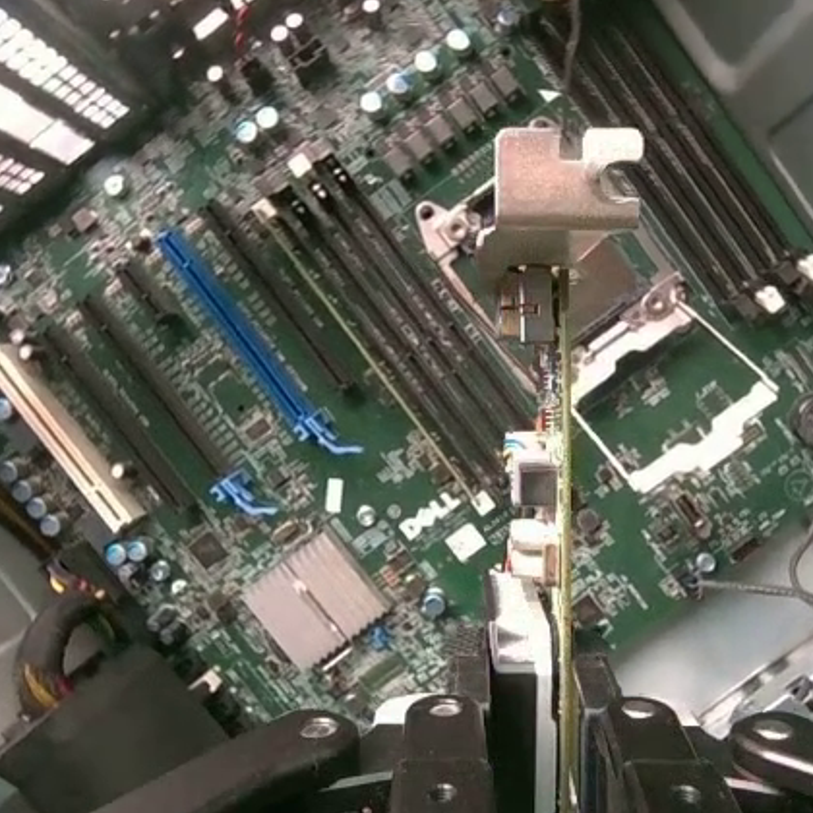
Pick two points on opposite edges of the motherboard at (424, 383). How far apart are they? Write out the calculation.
Actual span ≈ 27.6 cm
Opposite edges: (207, 71), (608, 646)
Apparent span = √((608 − 207)² + (646 − 71)²) = 701 px
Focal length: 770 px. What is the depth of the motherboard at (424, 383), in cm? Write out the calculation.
Depth = focal length × actual span / apparent span = 770 × 27.6 / 701 = 30.3 cm
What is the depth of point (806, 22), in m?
0.23
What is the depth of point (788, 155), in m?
0.29
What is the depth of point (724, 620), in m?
0.33
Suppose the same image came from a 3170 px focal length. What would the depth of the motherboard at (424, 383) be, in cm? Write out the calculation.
Depth = focal length × actual span / apparent span = 3170 × 27.6 / 701 = 124.8 cm
